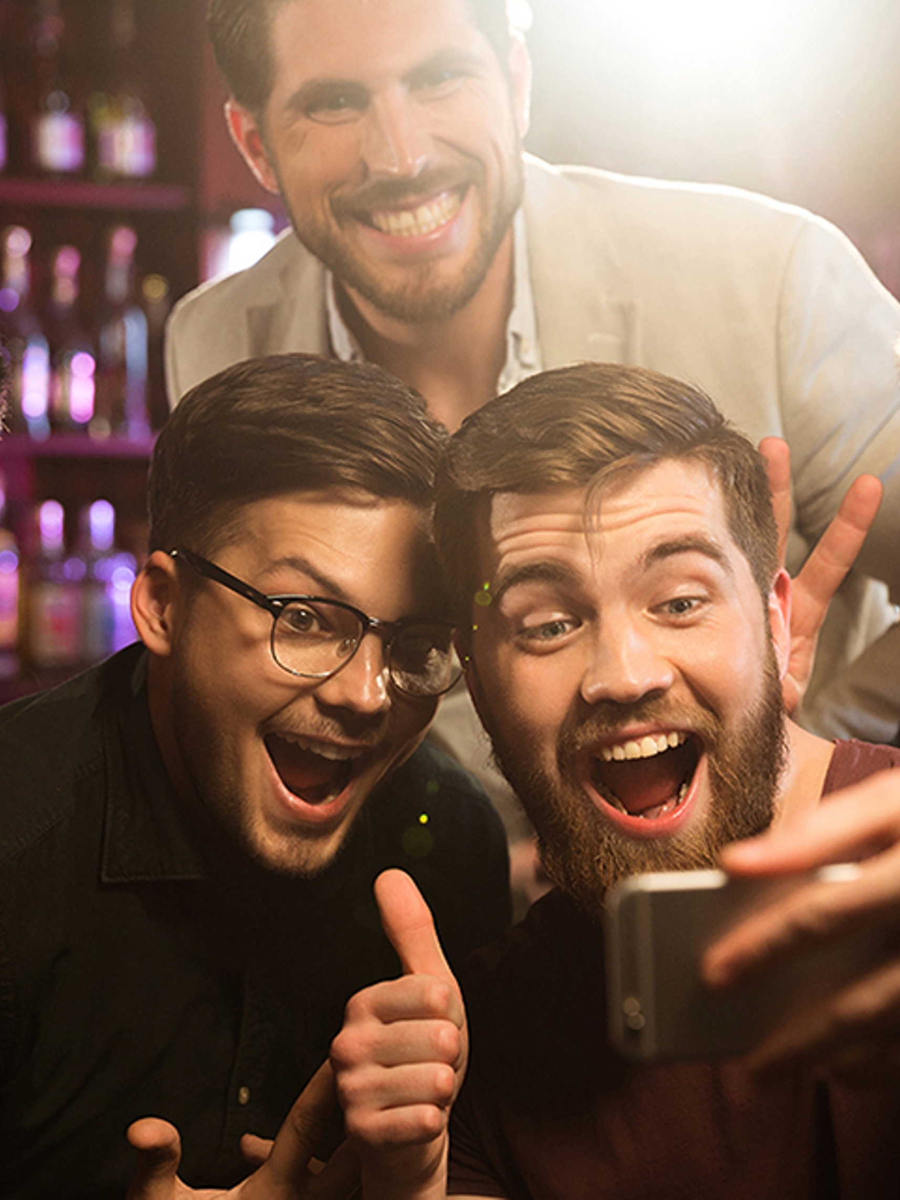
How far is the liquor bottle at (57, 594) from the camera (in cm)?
277.3
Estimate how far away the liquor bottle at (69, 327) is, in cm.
302.1
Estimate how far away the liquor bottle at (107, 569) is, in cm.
281.6
